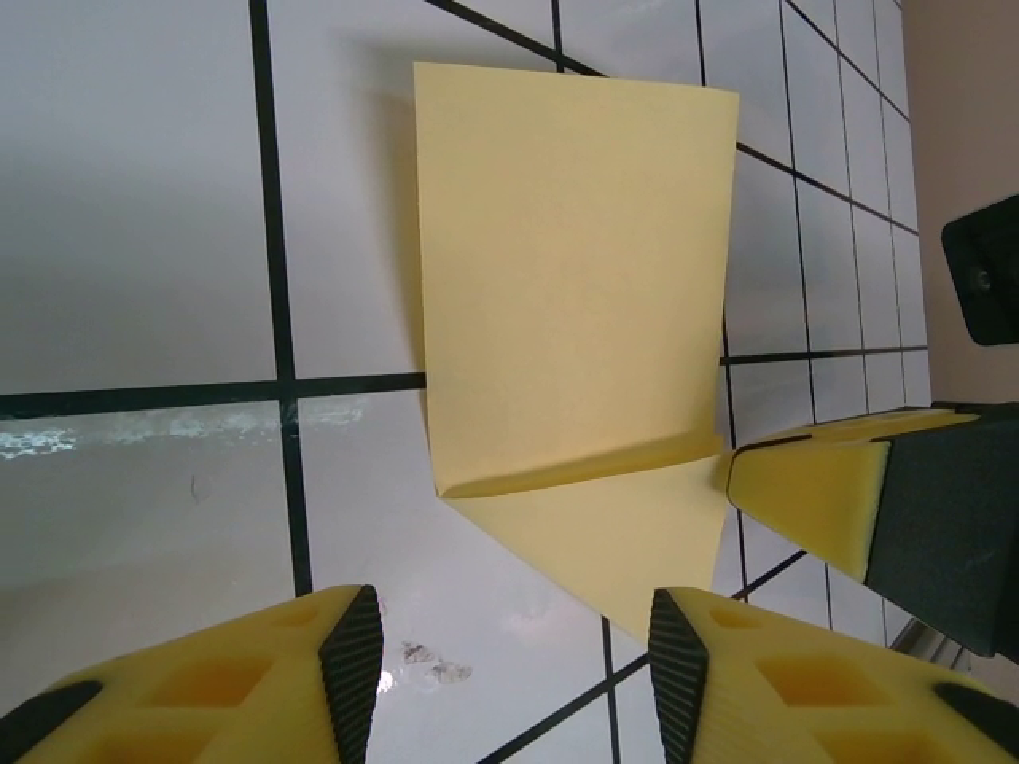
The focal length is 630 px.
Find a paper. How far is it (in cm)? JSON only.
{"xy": [575, 194], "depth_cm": 16.2}
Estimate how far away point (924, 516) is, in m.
0.151
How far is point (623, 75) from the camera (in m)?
0.226
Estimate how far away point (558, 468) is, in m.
0.176
